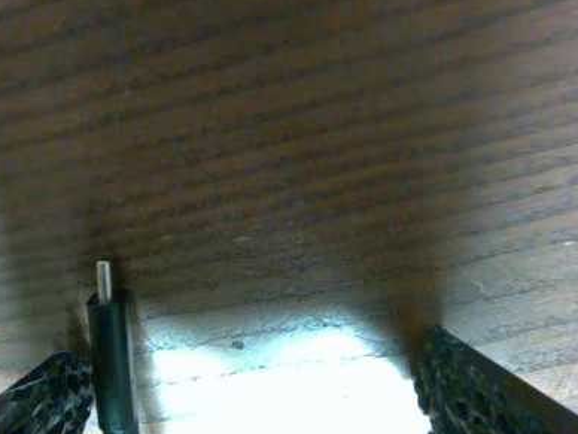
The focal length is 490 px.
**Question:** What is the Euclidean distance between the surface at column 242, row 199 and the surface at column 54, row 254 (inches)?
**Answer:** 1.4 inches

**Question:** How much distance lies between the surface at column 575, row 278 and the surface at column 164, row 158, point to point (inches)?
**Answer:** 3.1 inches

**Question:** How far does the surface at column 575, row 278 lie from the point of view of this shot (inches)?
**Answer:** 3.7 inches

**Question:** Quick one: depth of the surface at column 267, row 240 (inches)?
**Answer:** 3.4 inches

**Question:** From the camera, how far is the surface at column 189, row 321 (inches)?
**Answer:** 3.6 inches

**Question:** How far off is the surface at column 54, row 254 from whoever took this picture (inches)?
**Answer:** 3.3 inches

**Question:** Could you estimate how far the surface at column 164, row 158 is from the camera (inches)?
**Answer:** 3.1 inches

**Question:** What's the as-the-crow-flies distance from the surface at column 189, row 321 to the surface at column 32, row 87 (inches)?
**Answer:** 2.0 inches

